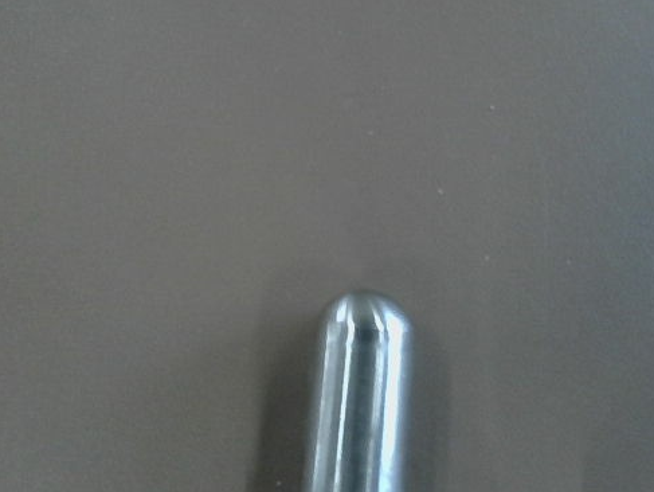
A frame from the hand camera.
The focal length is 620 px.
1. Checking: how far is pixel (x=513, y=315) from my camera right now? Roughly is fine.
Looks like 16cm.
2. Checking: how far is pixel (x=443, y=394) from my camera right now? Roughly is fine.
Looks like 16cm.
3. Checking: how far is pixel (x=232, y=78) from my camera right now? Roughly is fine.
Looks like 17cm.
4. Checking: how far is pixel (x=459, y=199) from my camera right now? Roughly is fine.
Looks like 16cm.
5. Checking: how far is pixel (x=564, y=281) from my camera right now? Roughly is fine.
Looks like 16cm.
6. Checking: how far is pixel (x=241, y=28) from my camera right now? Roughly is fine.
Looks like 17cm.
